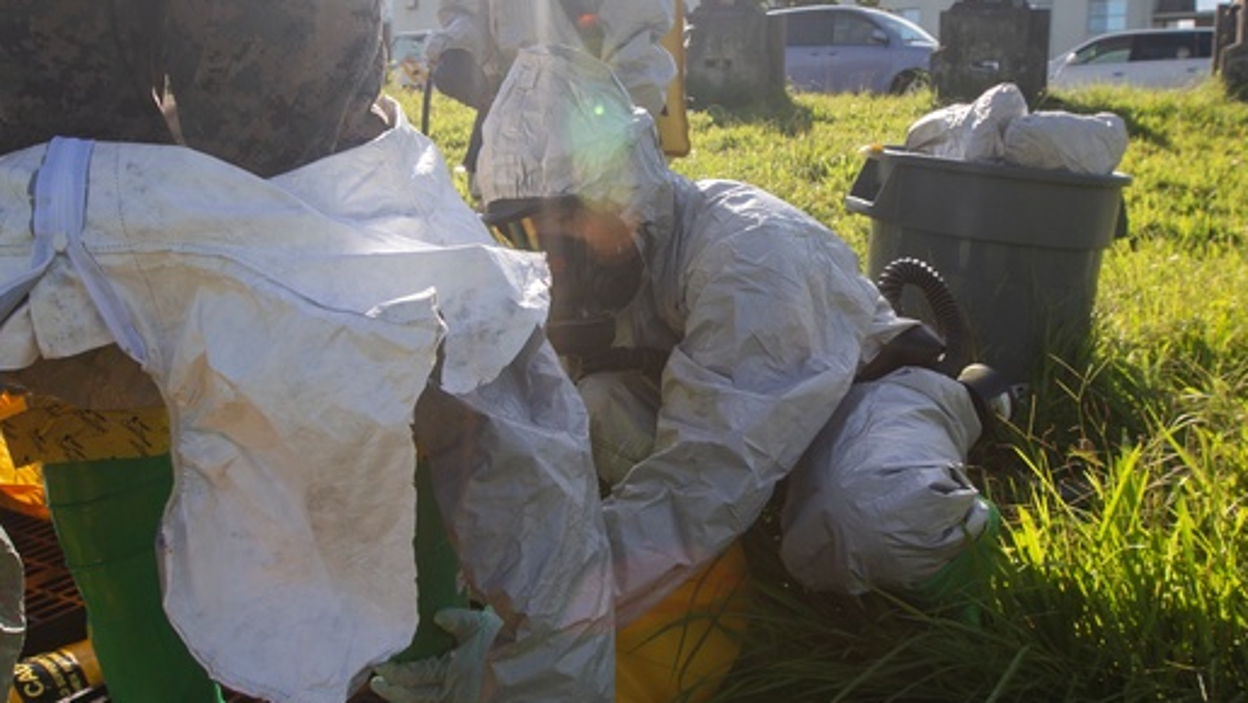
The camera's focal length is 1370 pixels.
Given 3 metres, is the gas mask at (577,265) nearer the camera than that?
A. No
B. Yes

B. Yes

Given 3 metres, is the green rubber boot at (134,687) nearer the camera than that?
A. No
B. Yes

B. Yes

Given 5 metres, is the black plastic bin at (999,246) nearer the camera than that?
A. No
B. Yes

B. Yes

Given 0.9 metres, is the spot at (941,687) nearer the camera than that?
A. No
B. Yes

A. No

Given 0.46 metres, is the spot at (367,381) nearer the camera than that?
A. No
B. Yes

A. No

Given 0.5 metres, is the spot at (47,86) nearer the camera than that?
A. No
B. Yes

A. No

